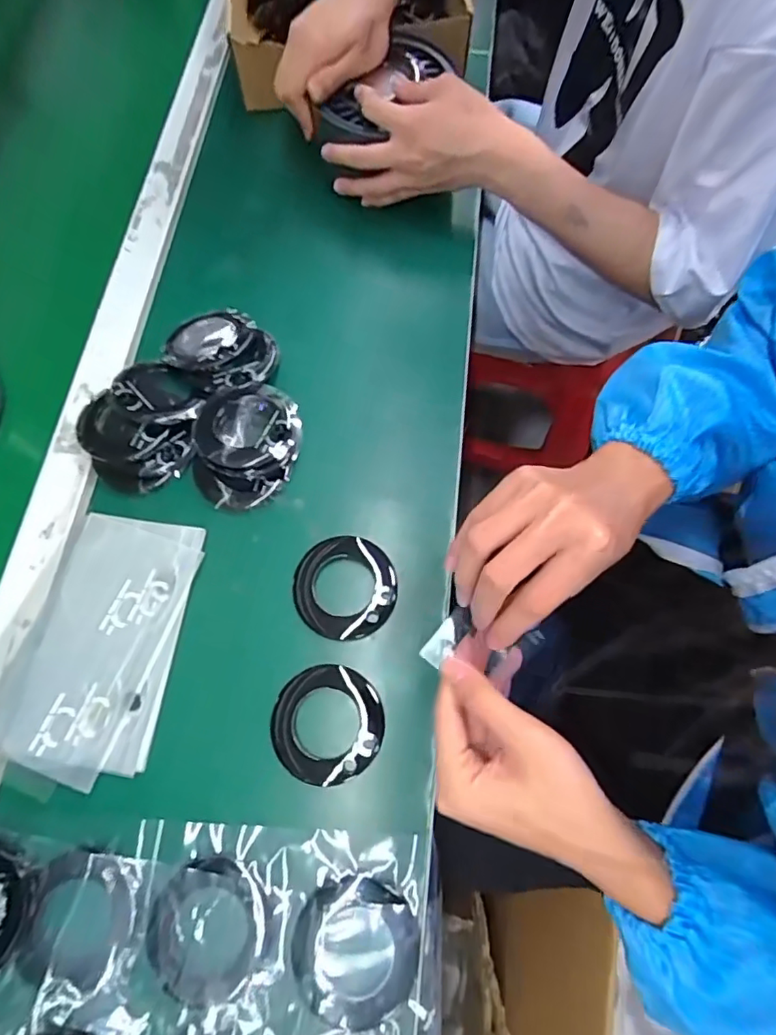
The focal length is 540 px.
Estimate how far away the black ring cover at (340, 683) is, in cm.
38.0
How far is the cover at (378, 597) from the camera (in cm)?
41.2
